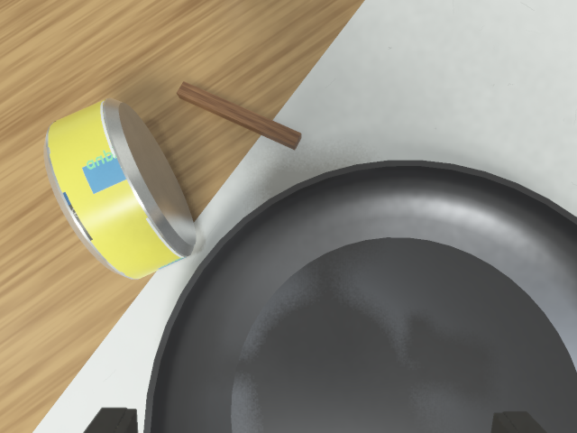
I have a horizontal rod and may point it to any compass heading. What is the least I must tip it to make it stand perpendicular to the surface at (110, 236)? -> roughly 45 degrees
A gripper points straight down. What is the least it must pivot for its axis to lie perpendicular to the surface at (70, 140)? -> roughly 15 degrees
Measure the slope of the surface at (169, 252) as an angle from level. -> roughly 77 degrees
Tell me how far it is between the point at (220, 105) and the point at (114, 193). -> roughly 11 centimetres
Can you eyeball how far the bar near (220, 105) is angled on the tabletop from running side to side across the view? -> roughly 27 degrees
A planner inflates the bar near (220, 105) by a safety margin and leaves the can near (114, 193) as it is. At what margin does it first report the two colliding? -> roughly 4 centimetres
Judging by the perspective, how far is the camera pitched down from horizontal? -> roughly 76 degrees
